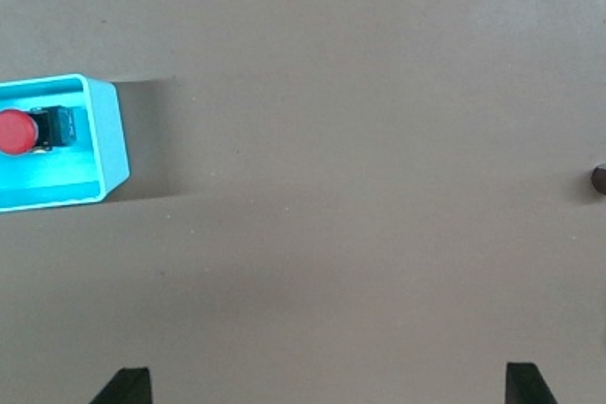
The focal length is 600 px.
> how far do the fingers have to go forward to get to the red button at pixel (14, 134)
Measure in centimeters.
33.0 centimeters forward.
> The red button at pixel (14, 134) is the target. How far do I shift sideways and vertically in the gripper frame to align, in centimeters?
You'd move 28.4 centimeters to the left and 4.9 centimeters up.
